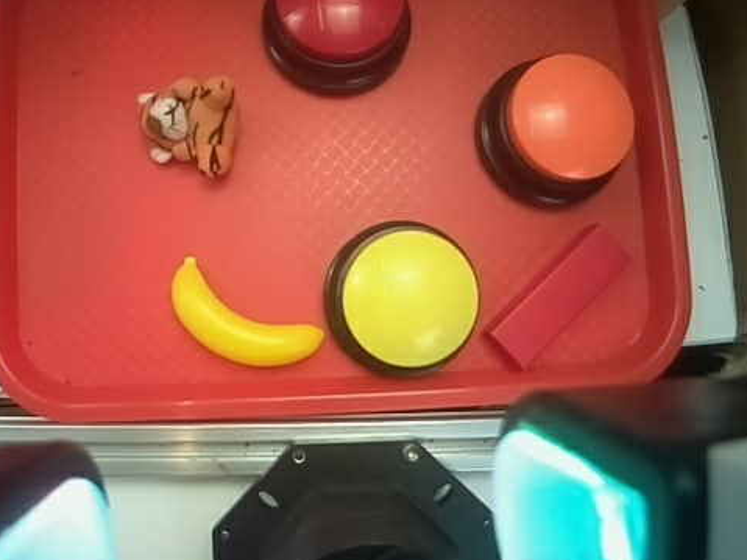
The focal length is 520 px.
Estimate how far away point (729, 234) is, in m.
0.295
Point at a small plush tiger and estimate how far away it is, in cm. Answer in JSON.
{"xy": [194, 122], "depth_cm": 26.9}
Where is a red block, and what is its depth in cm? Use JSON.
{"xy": [559, 295], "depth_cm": 28.2}
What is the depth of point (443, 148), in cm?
29.3
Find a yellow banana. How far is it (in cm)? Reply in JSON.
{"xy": [237, 325], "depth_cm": 27.8}
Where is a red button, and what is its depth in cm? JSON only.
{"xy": [337, 13], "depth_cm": 26.6}
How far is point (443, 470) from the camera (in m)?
0.267
